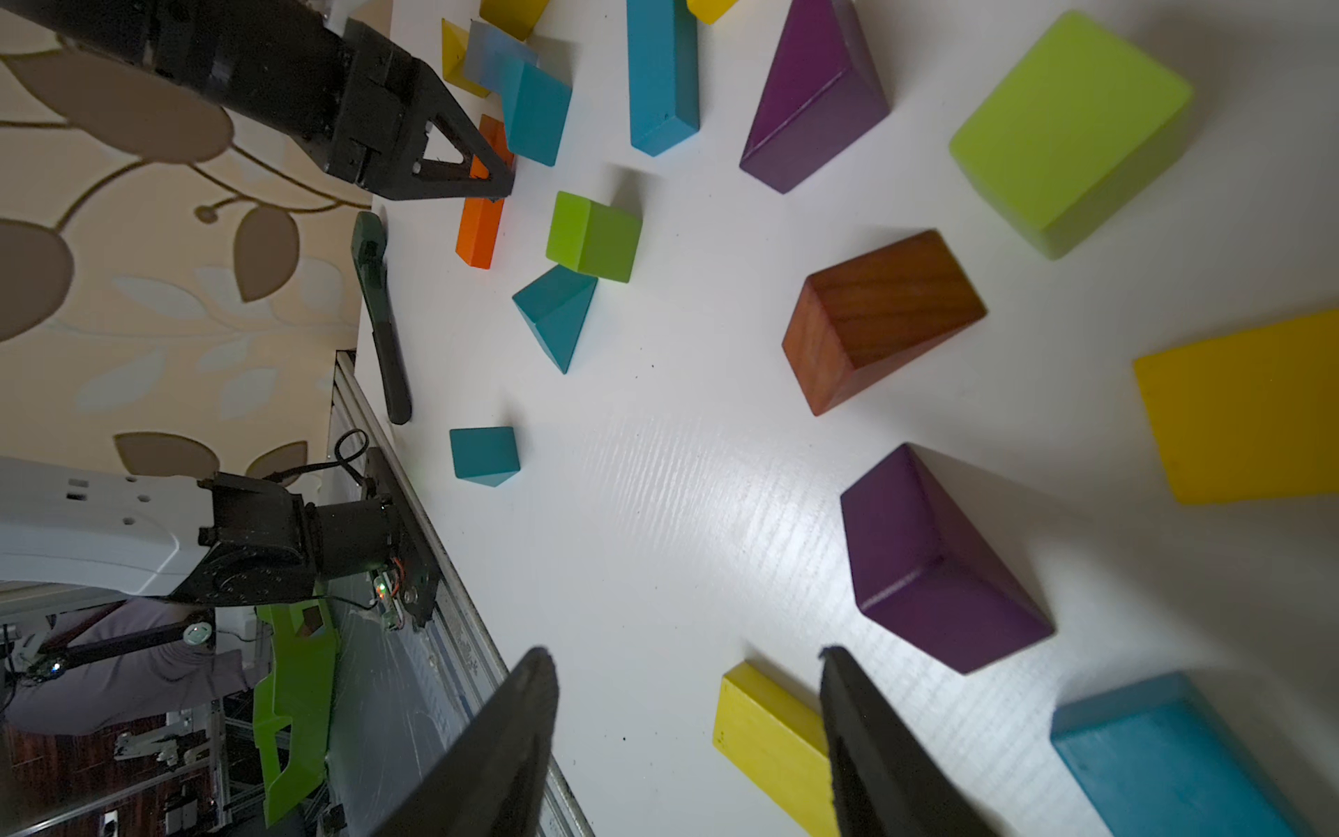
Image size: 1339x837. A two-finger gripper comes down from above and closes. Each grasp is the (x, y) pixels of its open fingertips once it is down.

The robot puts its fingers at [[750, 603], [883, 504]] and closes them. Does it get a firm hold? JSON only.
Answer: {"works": false, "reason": "finger_hits_object"}

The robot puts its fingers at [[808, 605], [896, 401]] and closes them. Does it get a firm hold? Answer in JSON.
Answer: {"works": false, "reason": "slips"}

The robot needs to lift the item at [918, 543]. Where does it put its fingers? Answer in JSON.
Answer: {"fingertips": [[840, 626], [1035, 460]]}

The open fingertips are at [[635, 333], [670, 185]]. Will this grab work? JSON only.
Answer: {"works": false, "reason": "misses"}

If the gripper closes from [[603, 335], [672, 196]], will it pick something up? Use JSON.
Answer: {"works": false, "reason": "slips"}

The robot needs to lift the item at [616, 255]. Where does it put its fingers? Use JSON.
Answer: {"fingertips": [[598, 171], [625, 305]]}

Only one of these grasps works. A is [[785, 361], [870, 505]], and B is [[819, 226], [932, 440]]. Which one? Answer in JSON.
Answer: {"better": "B", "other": "slips"}

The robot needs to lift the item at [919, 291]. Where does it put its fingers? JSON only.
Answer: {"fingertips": [[826, 258], [909, 409]]}

